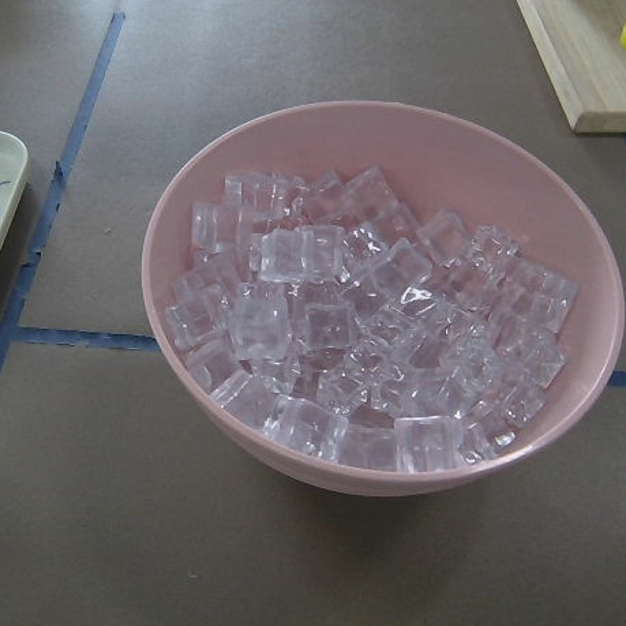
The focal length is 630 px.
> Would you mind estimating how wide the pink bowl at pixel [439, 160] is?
Best guess: 20.2 cm.
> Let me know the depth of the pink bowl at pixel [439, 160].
About 33.0 cm from the camera.
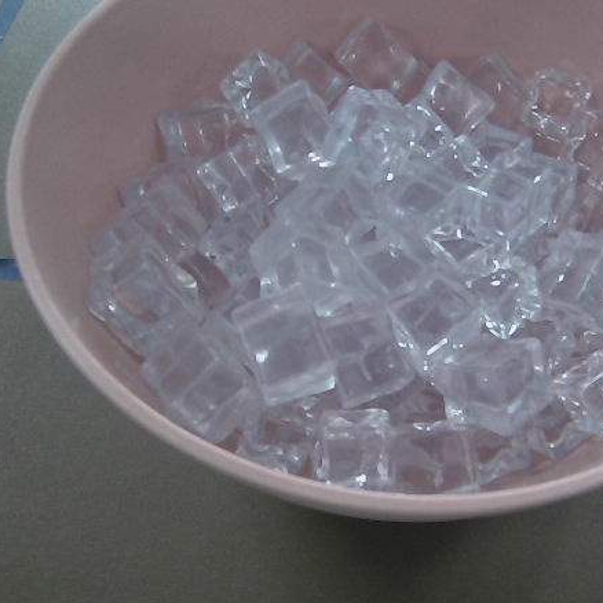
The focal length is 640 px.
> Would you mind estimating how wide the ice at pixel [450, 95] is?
Best guess: 2.5 cm.
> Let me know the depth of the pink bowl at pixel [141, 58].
About 20.8 cm from the camera.
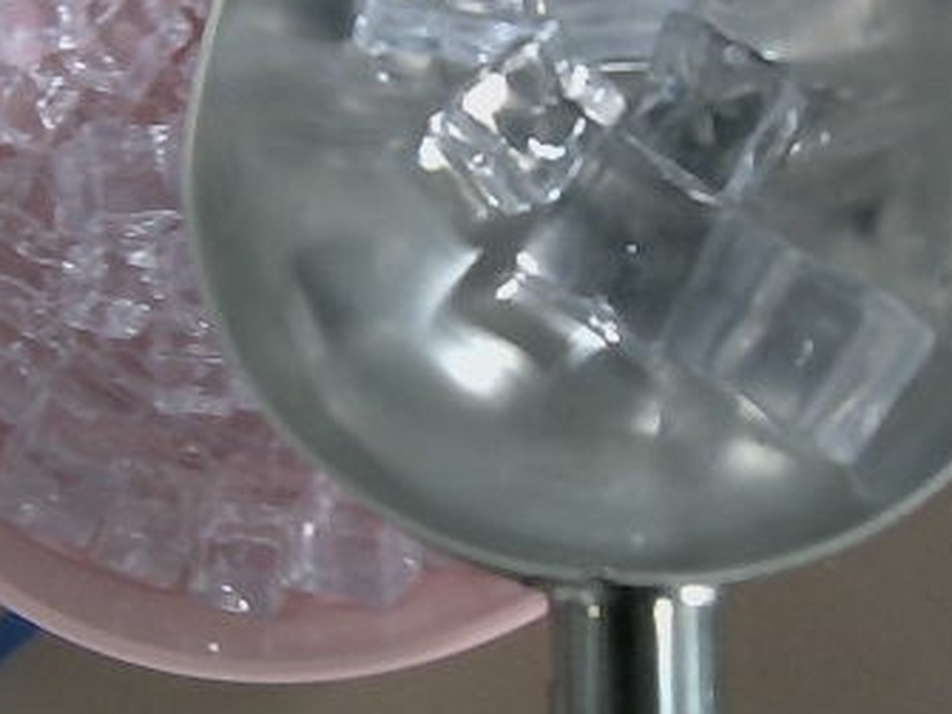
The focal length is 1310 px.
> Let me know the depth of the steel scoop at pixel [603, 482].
About 13.9 cm from the camera.
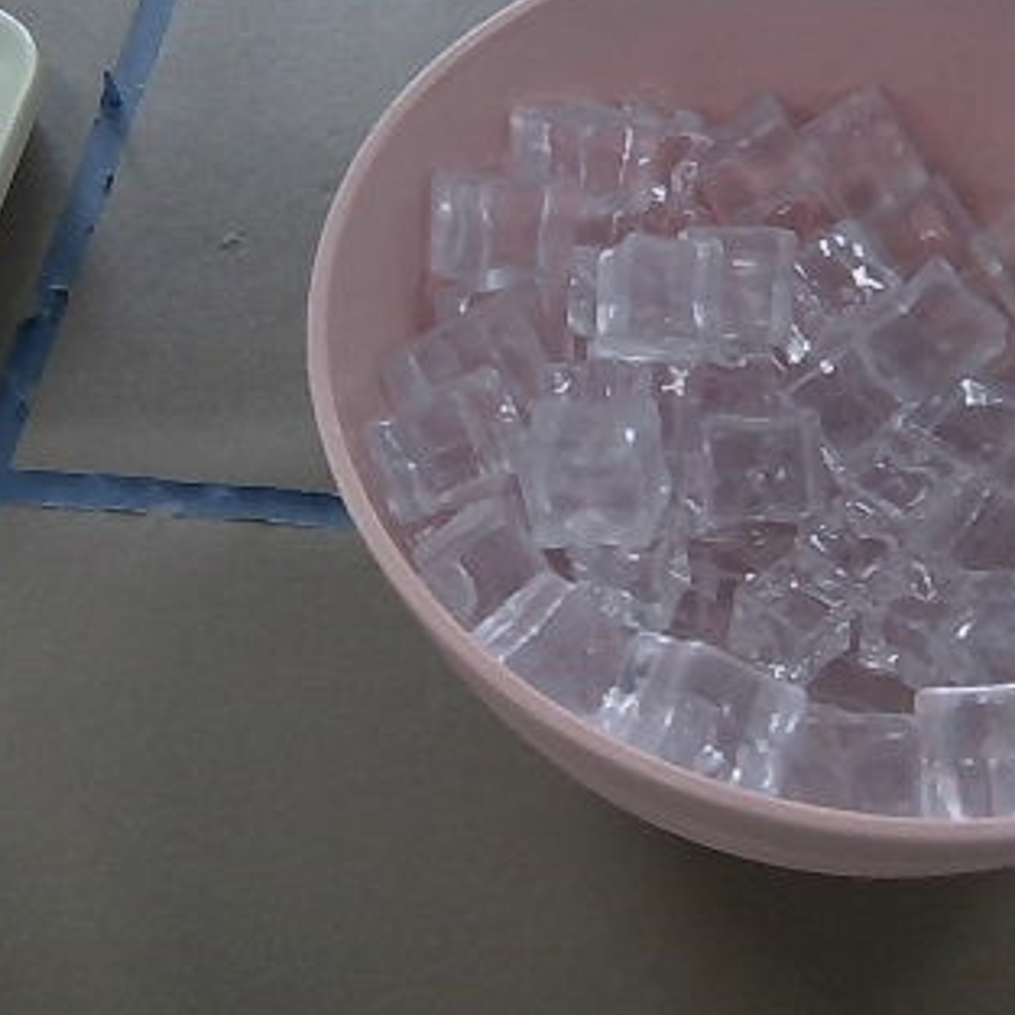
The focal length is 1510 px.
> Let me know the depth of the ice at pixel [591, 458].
About 28.9 cm from the camera.
